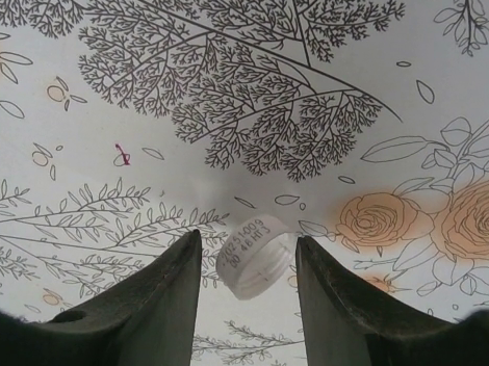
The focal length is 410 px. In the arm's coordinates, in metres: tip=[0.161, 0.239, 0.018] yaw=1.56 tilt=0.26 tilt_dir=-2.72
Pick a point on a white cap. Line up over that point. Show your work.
White cap: at (253, 259)
Going straight down, the gripper lands at: (247, 242)
Gap right in the picture ~ 0.004 m
Gap up in the picture ~ 0.005 m (as if seen from straight overhead; perspective puts the point's pixel below the landing spot)
Picture right, in the arm's axes = (cos(yaw), sin(yaw)) = (cos(1.56), sin(1.56)) = (0.011, 1.000)
Picture up, in the arm's axes = (-sin(yaw), cos(yaw)) = (-1.000, 0.011)
Move = gap right * picture right + gap up * picture up = 0.004 * (0.011, 1.000) + 0.005 * (-1.000, 0.011) = (-0.005, 0.004) m
New position = tip + move = (0.161, 0.239) + (-0.005, 0.004) = (0.156, 0.243) m
Distance to move = sqrt((-0.005)**2 + 0.004**2) = 0.006 m
Lined up already (within 0.02 m)? 0.006 < 0.02, so yes
